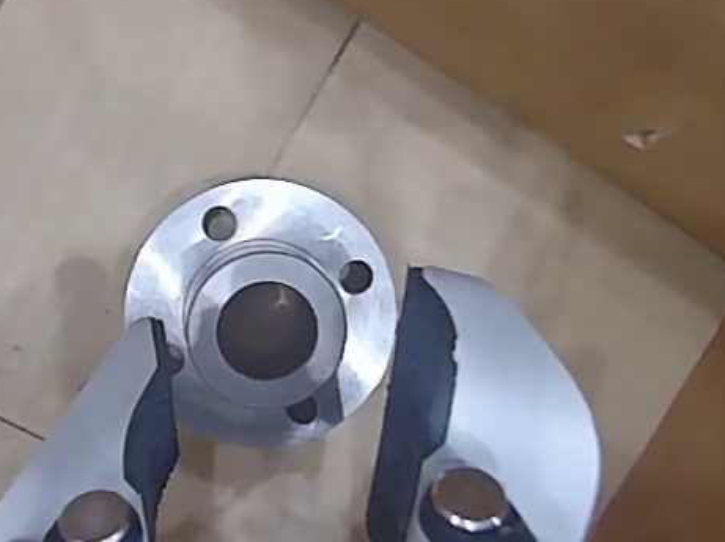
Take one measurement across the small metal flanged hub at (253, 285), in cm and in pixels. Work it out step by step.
True span ≈ 5.4 cm
Endpoints: (204, 192), (328, 429)
Span in the image = √((328 − 204)² + (429 − 192)²) = 267 px
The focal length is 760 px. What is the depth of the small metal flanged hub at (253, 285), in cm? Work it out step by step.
Distance = focal length × true span ÷ span in the image = 760 × 5.4 ÷ 267 = 15.4 cm
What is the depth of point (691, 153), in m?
0.126
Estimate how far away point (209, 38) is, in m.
0.151
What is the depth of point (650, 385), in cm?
17.7
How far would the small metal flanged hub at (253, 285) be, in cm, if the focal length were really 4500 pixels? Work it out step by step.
Distance = focal length × true span ÷ span in the image = 4500 × 5.4 ÷ 267 = 91.0 cm
